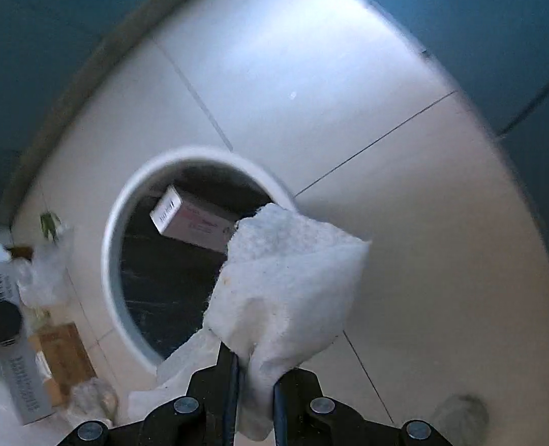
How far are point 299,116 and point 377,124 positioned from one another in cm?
11.7

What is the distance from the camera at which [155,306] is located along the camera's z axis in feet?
1.045

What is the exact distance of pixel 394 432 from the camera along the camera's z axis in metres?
0.065

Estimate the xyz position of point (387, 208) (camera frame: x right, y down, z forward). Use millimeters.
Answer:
(155, -23, 417)

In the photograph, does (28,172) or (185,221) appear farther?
(28,172)

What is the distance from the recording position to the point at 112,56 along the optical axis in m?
0.611

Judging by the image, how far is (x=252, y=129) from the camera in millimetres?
488

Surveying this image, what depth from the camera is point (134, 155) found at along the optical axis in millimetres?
572

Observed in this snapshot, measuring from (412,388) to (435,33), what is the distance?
19.78 inches

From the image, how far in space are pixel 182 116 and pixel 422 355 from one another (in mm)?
559

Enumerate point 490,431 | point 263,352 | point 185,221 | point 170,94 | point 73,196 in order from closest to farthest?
point 263,352, point 185,221, point 490,431, point 170,94, point 73,196

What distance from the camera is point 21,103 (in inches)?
20.26

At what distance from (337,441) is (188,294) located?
1.051 ft

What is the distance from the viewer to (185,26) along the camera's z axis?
0.543 metres

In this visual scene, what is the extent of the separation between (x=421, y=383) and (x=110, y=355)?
2.079 ft

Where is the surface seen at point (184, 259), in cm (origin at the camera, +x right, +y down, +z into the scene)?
(-10.4, 4.1, 35.2)

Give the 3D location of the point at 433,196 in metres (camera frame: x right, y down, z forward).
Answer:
(0.219, -0.041, 0.395)

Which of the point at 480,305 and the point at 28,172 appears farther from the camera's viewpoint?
the point at 28,172

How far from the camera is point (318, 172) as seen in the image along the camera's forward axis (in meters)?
0.452

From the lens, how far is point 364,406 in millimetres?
412

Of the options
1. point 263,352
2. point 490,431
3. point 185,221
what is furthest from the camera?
point 490,431

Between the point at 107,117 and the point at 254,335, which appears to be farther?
the point at 107,117

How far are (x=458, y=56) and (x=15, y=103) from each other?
0.846 meters
